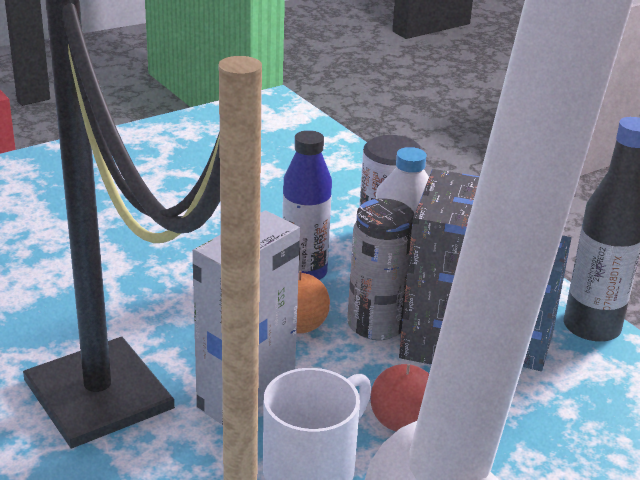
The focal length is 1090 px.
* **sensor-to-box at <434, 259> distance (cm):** 100.3
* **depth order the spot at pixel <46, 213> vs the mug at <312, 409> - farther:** spot at pixel <46, 213>
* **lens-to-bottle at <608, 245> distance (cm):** 104.9
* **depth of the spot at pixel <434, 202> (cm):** 101.1
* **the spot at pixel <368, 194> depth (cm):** 119.5
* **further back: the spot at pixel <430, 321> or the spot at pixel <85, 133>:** spot at pixel <430, 321>
